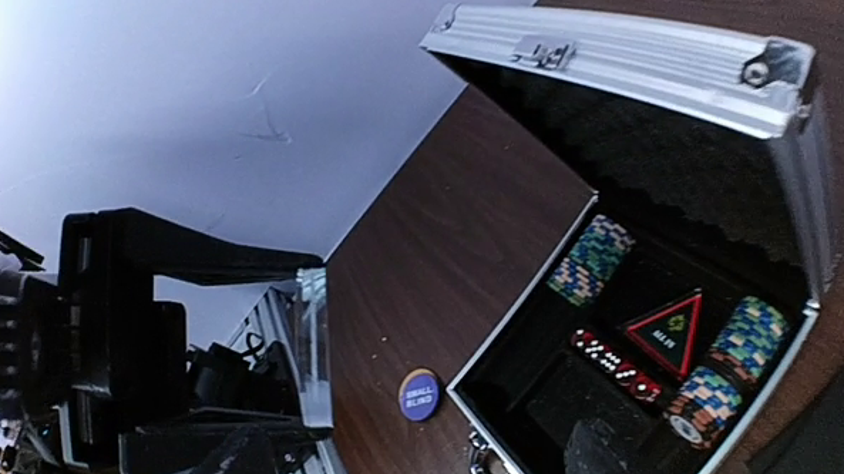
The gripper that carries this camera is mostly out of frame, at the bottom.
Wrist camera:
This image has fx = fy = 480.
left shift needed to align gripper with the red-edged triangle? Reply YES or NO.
NO
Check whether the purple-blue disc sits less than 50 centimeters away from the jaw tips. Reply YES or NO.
YES
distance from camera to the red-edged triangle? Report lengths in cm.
roughly 30.2 centimeters
